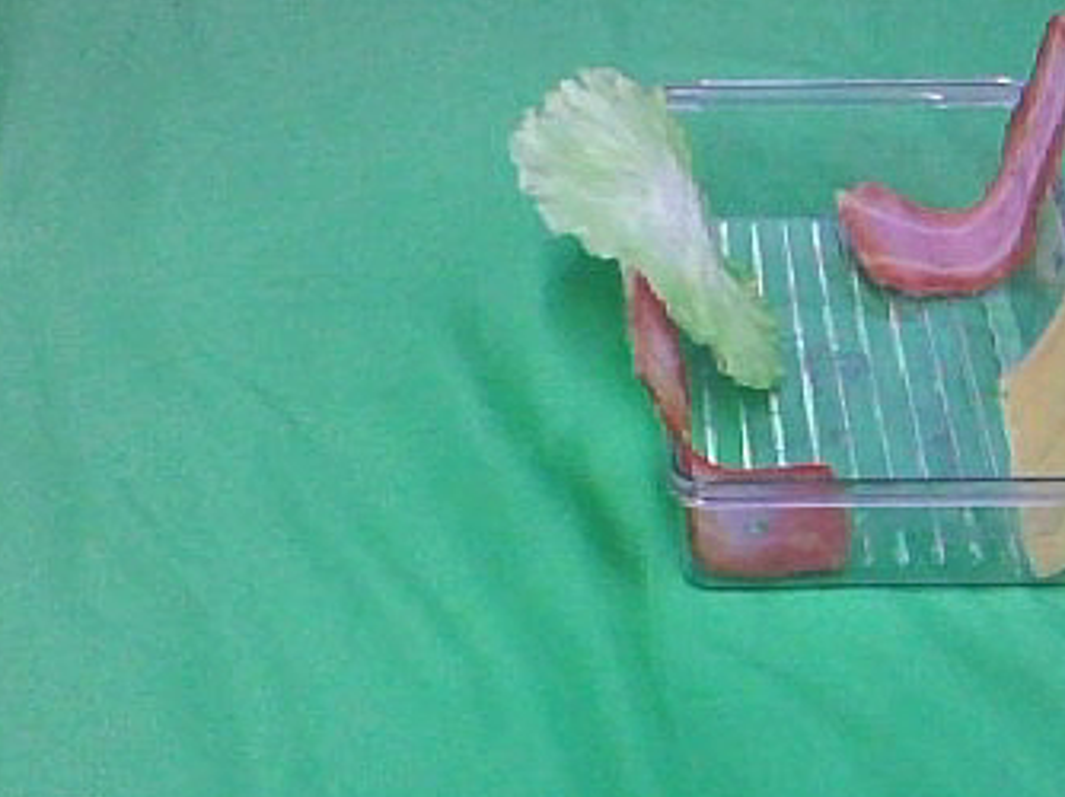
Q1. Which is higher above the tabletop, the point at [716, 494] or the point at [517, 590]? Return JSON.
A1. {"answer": "point at [716, 494]"}

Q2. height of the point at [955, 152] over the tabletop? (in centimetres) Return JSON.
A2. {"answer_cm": 1.9}

